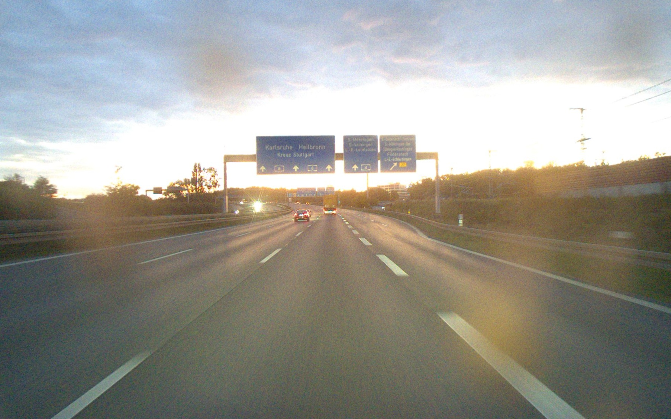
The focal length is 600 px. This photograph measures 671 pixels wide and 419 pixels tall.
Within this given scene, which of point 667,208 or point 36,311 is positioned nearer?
point 36,311

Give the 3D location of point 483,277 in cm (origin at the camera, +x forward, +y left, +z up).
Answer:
(1401, -347, -152)

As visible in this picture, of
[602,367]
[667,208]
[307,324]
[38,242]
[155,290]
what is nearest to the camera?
[602,367]

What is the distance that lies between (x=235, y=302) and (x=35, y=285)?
207 inches

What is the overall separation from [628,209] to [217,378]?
35816mm

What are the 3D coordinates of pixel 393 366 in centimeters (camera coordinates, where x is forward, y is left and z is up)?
(606, -58, -151)

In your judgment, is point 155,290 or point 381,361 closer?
point 381,361

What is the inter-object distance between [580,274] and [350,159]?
5485cm

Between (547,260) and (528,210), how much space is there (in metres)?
35.4

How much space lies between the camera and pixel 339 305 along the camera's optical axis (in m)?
9.92

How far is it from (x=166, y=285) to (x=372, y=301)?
190 inches

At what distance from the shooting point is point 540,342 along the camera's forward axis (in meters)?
7.14

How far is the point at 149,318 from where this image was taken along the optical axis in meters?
8.70

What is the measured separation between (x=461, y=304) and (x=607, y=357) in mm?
3611

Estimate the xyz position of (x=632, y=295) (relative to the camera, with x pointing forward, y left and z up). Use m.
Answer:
(10.94, -5.45, -1.51)

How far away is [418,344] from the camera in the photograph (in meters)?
7.04

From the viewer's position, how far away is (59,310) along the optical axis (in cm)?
960

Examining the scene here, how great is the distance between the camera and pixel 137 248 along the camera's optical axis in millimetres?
25834

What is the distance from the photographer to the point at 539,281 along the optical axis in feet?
43.8

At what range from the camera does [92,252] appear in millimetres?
23095

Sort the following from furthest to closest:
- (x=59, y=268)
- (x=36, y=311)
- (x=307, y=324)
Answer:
(x=59, y=268) > (x=36, y=311) > (x=307, y=324)

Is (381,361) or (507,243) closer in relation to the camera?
(381,361)

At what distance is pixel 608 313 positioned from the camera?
29.9ft
